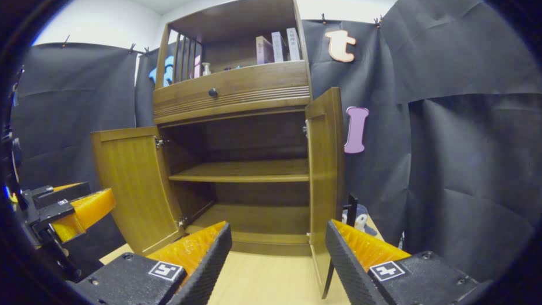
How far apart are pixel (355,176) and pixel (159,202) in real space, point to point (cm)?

106.5 cm

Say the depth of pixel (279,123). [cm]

90.6 cm

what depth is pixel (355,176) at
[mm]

1057 mm

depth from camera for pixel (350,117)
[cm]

99.8 cm

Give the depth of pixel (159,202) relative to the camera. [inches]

24.3 in

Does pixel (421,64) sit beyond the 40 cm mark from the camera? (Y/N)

Y

